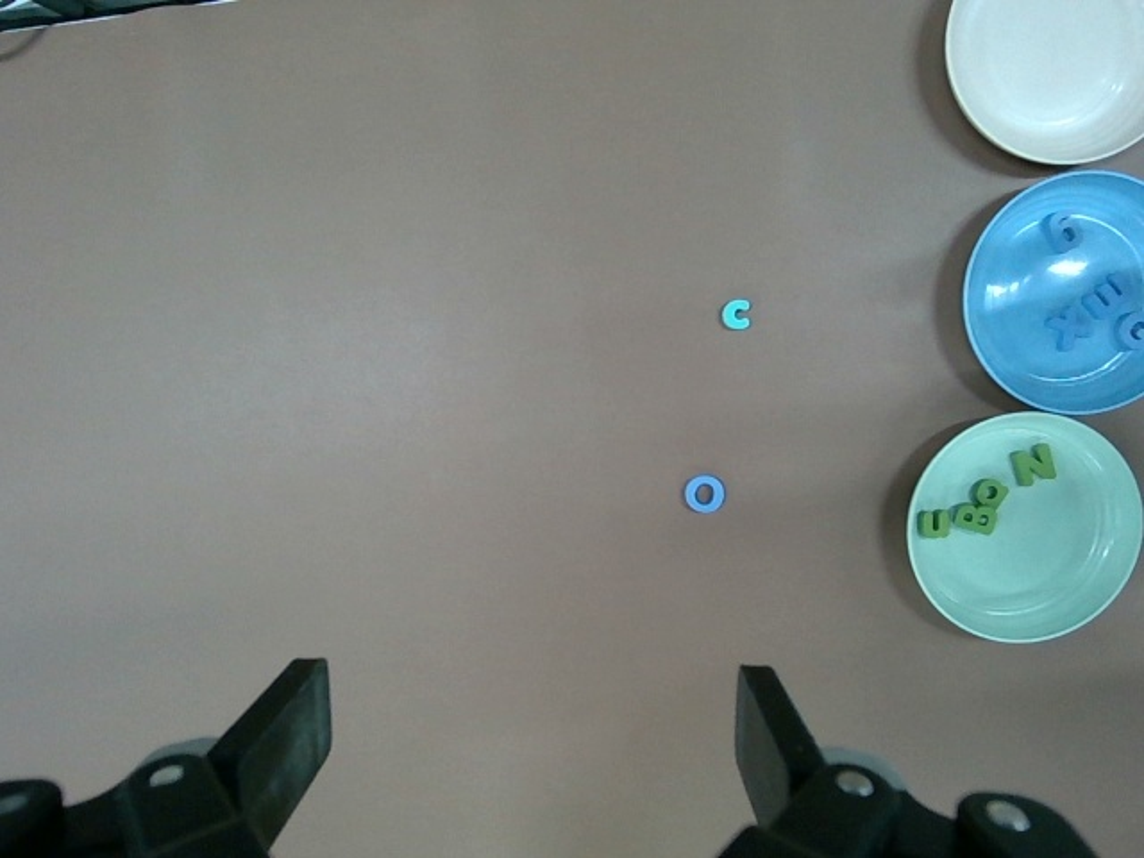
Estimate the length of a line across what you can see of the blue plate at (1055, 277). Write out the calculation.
True span ≈ 19.3 cm
Opposite edges: (1053, 177), (1053, 412)
Span in pixels = 412 - 177 = 235 px
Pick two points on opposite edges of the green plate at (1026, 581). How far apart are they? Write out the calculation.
True span ≈ 19.7 cm
Opposite edges: (1025, 413), (1025, 640)
Span in pixels = 640 - 413 = 227 px
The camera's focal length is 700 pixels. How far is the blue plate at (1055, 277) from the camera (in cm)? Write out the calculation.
Distance = focal length * true span / span in pixels = 700 * 19.3 / 235 = 57.5 cm
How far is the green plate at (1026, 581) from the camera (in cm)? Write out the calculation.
Distance = focal length * true span / span in pixels = 700 * 19.7 / 227 = 60.7 cm
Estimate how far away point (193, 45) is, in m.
0.58
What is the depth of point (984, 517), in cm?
59.5
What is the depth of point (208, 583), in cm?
62.3
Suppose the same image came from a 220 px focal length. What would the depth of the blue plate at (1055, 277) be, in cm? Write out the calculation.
Distance = focal length * true span / span in pixels = 220 * 19.3 / 235 = 18.1 cm
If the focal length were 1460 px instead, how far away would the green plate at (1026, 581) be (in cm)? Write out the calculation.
Distance = focal length * true span / span in pixels = 1460 * 19.7 / 227 = 126.7 cm
